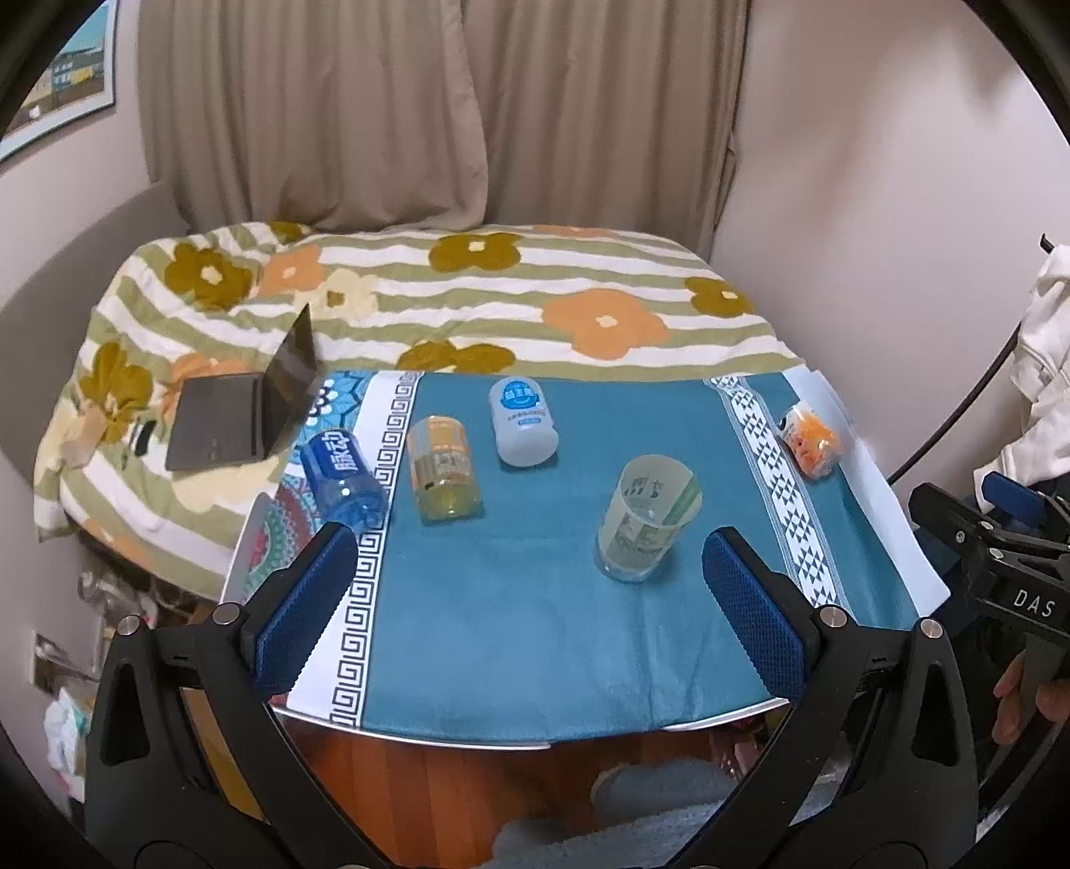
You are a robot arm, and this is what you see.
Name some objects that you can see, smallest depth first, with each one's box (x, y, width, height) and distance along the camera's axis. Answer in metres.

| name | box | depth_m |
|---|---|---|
| blue plastic bottle | [300, 428, 89, 106] | 0.314 |
| clear plastic cup | [597, 455, 105, 127] | 0.316 |
| yellow drink bottle | [407, 416, 76, 107] | 0.334 |
| white plastic bottle | [489, 376, 70, 91] | 0.380 |
| orange snack package | [780, 402, 61, 78] | 0.395 |
| black laptop | [165, 305, 152, 166] | 0.642 |
| striped floral blanket | [35, 223, 763, 375] | 0.971 |
| beige curtain | [464, 0, 284, 258] | 1.145 |

